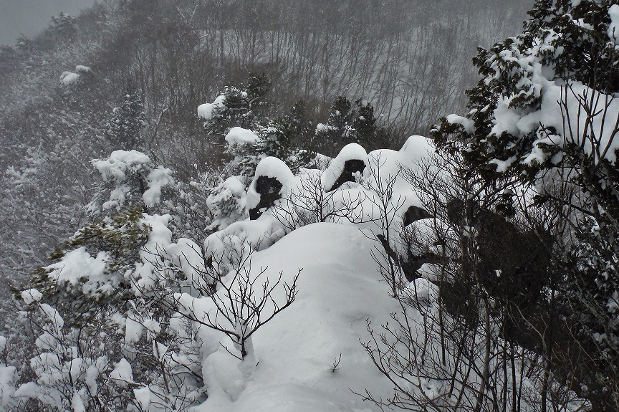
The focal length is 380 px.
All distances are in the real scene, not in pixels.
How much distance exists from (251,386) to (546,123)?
5.38 m

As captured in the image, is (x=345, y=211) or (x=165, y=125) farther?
(x=165, y=125)

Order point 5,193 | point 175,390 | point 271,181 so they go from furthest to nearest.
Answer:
point 5,193 > point 271,181 > point 175,390

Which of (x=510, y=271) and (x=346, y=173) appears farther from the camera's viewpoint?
(x=346, y=173)

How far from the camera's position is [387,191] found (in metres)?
9.79

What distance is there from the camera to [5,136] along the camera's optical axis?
32.0m

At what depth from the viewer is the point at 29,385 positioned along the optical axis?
20.5 feet

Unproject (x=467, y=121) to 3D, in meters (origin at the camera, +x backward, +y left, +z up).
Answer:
(-6.44, -2.73, 1.45)

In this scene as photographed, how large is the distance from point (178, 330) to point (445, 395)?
484 cm

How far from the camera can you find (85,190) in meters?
25.7

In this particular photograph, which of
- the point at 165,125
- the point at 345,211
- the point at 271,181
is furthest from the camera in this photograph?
the point at 165,125

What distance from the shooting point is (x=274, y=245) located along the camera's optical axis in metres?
9.72

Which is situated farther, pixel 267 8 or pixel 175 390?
pixel 267 8

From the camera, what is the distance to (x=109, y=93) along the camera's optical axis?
35.7 m

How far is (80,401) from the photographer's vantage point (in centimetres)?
602

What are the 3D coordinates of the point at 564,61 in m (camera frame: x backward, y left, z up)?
(-4.99, -3.45, 1.95)

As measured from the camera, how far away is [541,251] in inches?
222

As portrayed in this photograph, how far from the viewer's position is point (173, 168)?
26306 mm

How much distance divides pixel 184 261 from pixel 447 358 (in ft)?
19.9

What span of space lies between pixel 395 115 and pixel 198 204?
27662 millimetres

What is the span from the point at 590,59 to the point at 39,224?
29.0 meters

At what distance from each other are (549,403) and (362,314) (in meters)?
3.63

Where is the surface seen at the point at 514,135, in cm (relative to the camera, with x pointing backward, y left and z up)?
(-522, -288, 100)
